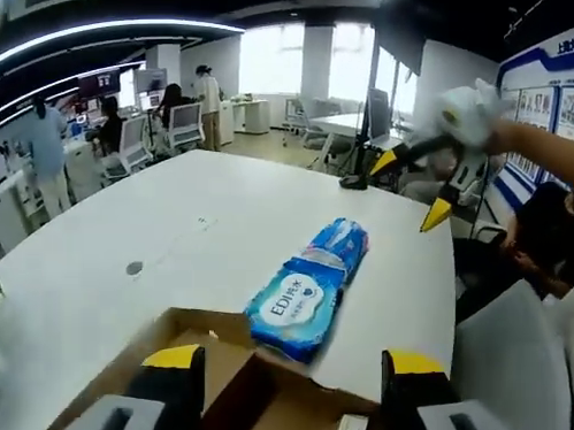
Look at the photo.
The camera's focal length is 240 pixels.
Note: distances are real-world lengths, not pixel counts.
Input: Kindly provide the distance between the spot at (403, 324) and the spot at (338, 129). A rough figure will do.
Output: The distance is about 201 cm.
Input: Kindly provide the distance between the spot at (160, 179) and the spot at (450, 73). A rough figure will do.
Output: The distance is about 441 cm.
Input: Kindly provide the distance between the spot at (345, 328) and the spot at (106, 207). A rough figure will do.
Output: The distance is about 79 cm.
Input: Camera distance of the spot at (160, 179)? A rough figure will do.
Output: 82 cm or so.
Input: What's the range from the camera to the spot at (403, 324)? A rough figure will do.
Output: Maybe 33 cm.
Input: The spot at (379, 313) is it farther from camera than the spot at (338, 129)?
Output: Nope
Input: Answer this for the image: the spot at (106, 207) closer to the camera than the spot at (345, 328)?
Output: Nope
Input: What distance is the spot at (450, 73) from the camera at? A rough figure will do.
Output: Depth: 285 cm.
